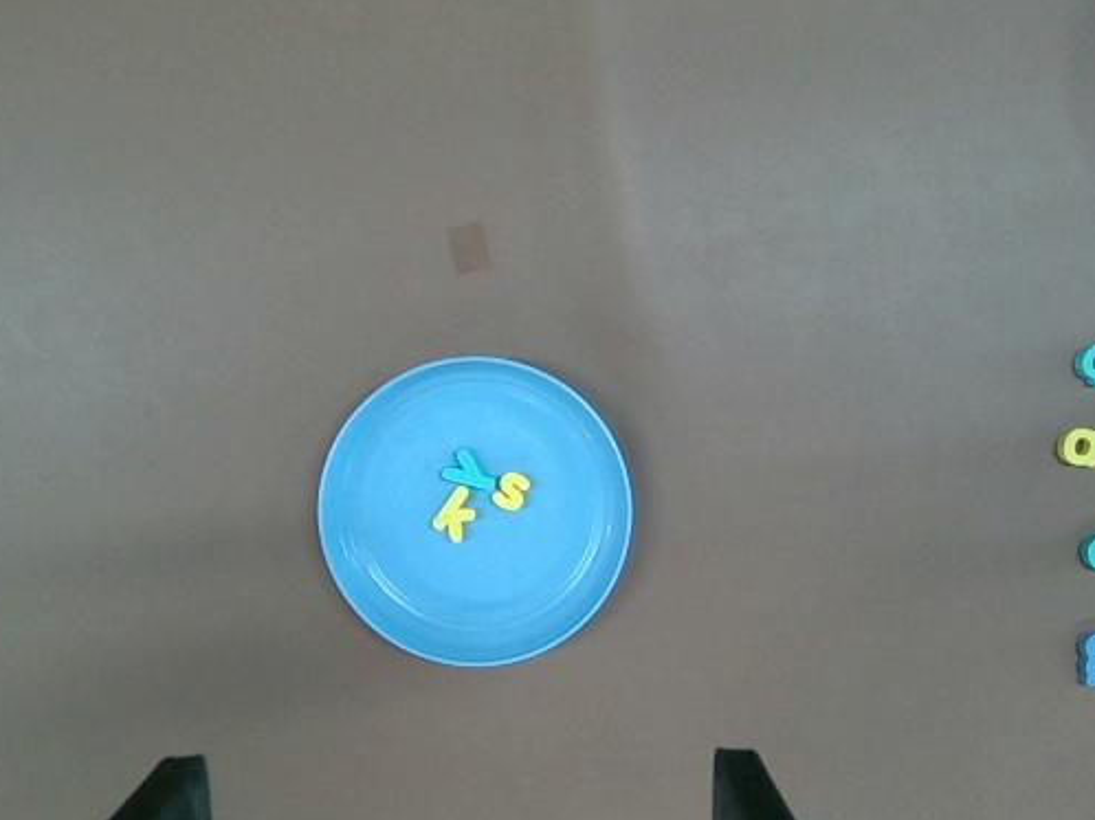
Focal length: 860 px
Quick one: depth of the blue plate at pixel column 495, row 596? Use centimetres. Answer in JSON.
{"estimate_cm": 56}
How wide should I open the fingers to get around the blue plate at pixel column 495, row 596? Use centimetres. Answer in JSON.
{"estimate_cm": 20}
